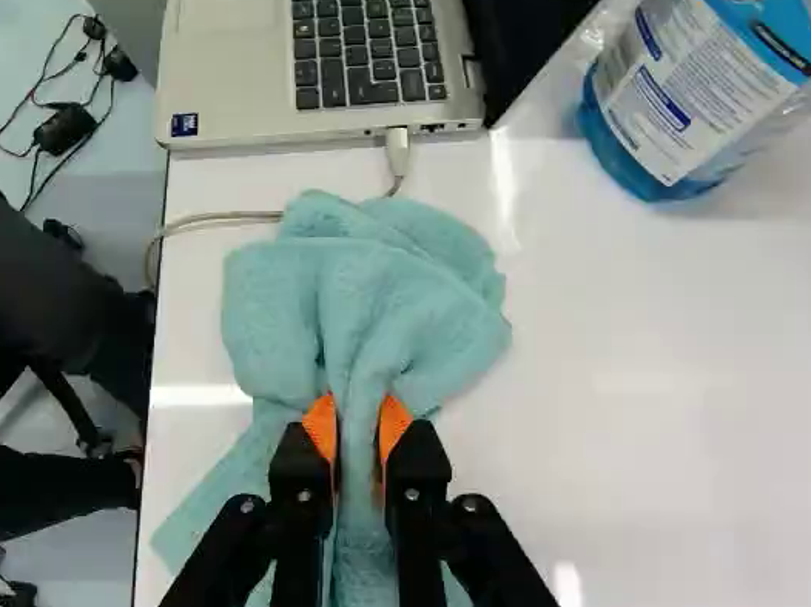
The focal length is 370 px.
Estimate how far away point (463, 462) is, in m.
0.205
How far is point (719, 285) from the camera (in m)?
0.229
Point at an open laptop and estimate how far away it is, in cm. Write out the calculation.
Location: (309, 57)
Edge pixels: (161, 57), (548, 57)
Apparent size = 548 - 161 = 387 px
Actual size ≈ 25.7 cm
Depth = focal length · actual size / apparent size = 370 · 25.7 / 387 = 24.6 cm
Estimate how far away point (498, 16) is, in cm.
23.9
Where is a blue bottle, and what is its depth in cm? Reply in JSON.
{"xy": [702, 80], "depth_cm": 17.5}
